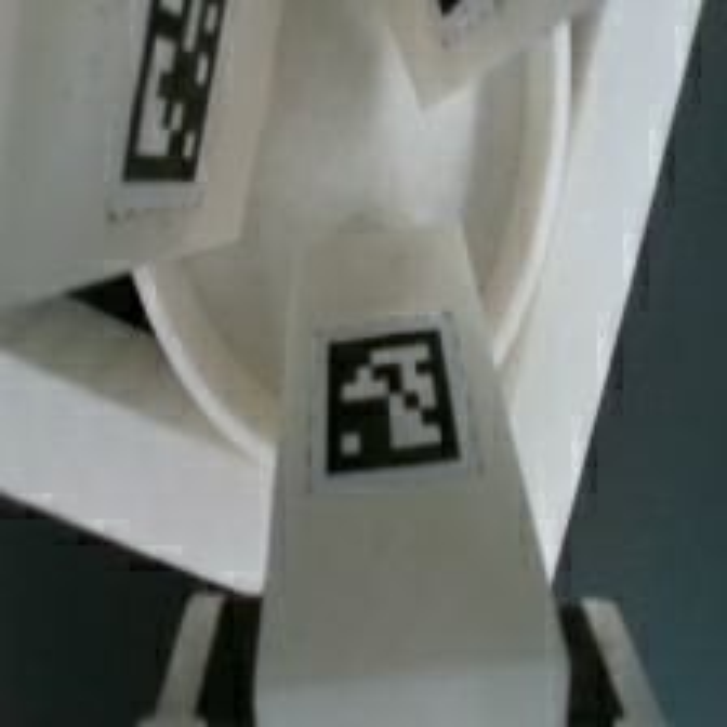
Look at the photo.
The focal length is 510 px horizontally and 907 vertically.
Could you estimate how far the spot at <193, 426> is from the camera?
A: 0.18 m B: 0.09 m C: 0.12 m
C: 0.12 m
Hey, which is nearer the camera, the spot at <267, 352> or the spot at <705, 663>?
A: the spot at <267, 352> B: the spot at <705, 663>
A: the spot at <267, 352>
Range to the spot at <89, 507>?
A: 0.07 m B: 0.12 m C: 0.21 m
B: 0.12 m
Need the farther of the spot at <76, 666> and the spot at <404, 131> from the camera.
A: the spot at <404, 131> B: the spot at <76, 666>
B: the spot at <76, 666>
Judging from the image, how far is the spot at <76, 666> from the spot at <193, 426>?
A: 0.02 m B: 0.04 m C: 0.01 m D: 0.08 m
D: 0.08 m
